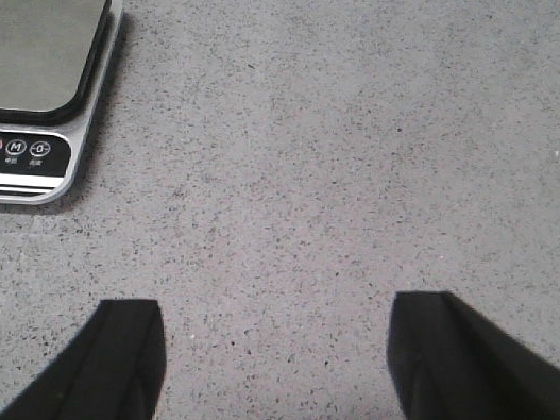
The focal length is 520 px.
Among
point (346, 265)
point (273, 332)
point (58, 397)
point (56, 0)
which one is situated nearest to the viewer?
point (58, 397)

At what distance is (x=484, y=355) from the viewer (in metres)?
0.086

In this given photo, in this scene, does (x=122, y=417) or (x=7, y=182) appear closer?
(x=122, y=417)

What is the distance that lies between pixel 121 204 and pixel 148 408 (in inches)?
9.90

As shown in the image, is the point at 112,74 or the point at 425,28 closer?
the point at 112,74

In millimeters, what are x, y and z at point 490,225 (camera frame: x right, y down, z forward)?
(138, 10, 350)

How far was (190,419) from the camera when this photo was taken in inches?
10.50

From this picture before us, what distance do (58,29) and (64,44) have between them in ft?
0.054

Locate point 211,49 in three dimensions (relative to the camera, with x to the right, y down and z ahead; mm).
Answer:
(-55, -131, 421)

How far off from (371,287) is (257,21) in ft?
0.840

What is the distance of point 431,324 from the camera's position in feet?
0.319

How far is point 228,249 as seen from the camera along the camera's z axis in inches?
12.63

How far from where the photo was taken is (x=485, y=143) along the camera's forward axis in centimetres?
39.1

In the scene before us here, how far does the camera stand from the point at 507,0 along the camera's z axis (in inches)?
19.56

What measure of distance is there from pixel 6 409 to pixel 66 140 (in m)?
0.280

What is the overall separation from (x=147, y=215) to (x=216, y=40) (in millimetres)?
177

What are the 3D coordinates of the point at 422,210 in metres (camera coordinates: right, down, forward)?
(0.095, 0.000, 0.352)

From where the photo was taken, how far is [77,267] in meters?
0.305

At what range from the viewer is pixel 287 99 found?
0.397m

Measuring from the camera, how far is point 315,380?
0.283m

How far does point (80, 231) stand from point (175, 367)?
0.104 meters

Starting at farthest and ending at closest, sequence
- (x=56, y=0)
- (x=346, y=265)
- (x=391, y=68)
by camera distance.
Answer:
(x=391, y=68) → (x=56, y=0) → (x=346, y=265)

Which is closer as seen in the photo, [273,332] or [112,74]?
[273,332]
